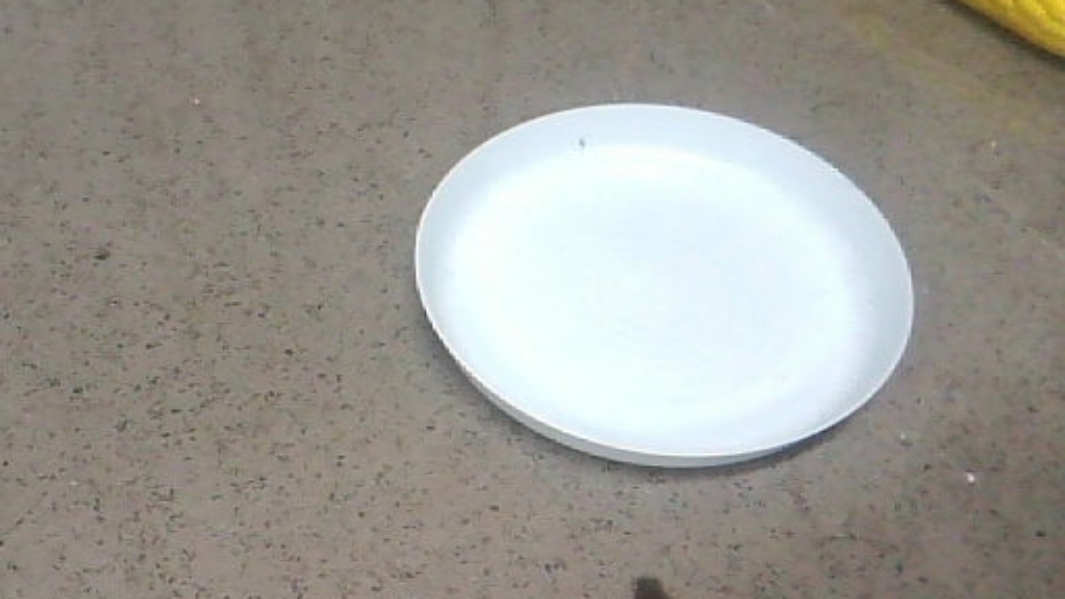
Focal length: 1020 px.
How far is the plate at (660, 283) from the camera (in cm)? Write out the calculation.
Actual size ≈ 18.1 cm
Opposite edges: (419, 284), (910, 284)
Apparent size = 910 − 419 = 491 px
Depth = focal length × actual size ÷ apparent size = 1020 × 18.1 ÷ 491 = 37.6 cm
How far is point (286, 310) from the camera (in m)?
0.396
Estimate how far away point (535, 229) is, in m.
0.415
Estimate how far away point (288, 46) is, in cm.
49.5
